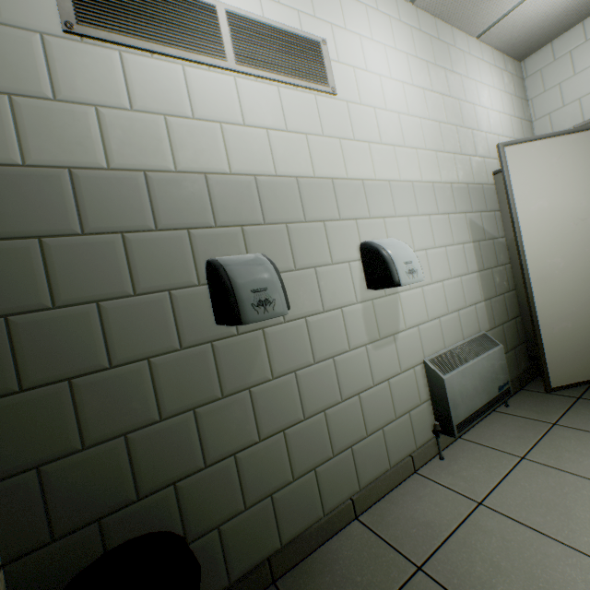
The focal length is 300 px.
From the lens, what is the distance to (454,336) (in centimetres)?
221

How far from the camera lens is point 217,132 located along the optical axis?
1393 mm

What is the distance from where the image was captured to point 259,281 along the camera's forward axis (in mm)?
1197

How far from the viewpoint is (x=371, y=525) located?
1503 millimetres

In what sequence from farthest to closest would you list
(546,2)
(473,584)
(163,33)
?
1. (546,2)
2. (163,33)
3. (473,584)

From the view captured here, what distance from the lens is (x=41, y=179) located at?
3.41ft

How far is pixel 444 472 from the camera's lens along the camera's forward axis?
1.77 metres

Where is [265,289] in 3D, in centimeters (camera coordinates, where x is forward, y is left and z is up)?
(120, 12, 2)

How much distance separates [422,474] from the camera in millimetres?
1793

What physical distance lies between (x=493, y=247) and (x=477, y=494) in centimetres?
201

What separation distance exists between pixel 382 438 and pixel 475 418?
29.1 inches

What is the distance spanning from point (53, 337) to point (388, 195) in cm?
193

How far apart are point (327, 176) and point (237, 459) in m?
1.54

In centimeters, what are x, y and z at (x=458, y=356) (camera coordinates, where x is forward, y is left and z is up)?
(205, -114, -43)

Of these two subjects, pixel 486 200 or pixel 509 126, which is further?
pixel 509 126

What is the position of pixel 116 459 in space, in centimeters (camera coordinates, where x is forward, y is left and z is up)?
(107, 65, -60)

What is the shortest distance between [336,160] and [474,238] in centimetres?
149

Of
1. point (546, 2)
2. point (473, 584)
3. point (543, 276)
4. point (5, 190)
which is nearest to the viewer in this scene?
point (5, 190)

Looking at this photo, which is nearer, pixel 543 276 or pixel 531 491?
pixel 531 491

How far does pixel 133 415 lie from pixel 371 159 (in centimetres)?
192

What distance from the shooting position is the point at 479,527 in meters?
1.37

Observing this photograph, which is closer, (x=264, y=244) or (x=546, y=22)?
(x=264, y=244)

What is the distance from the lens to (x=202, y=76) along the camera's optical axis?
1382 millimetres
